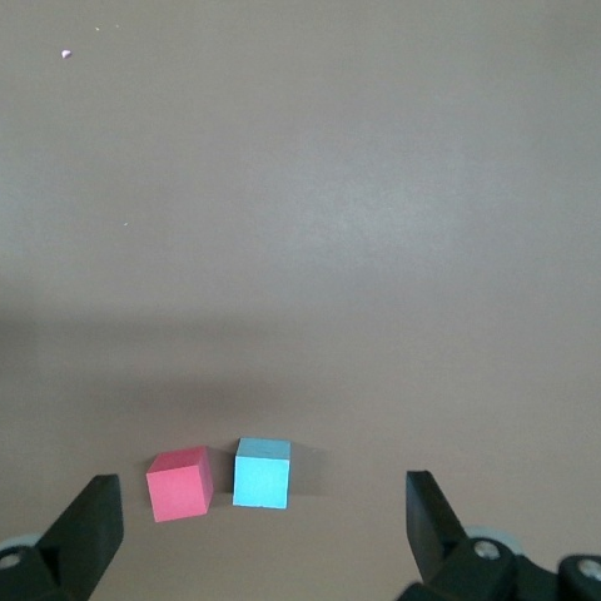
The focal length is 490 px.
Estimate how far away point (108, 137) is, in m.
0.560
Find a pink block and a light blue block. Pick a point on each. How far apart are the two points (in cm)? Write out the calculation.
Pink block: at (178, 476), depth ≈ 54.4 cm
Light blue block: at (262, 457), depth ≈ 55.2 cm
Gap across the image ≈ 9.6 cm
Depth gap = 55.2 − 54.4 = 0.8 cm
Distance = √(gap across the image² + depth gap²) = √(9.6² + 0.8²) = 9.6 cm
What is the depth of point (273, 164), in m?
0.567
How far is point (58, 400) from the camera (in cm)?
59.0
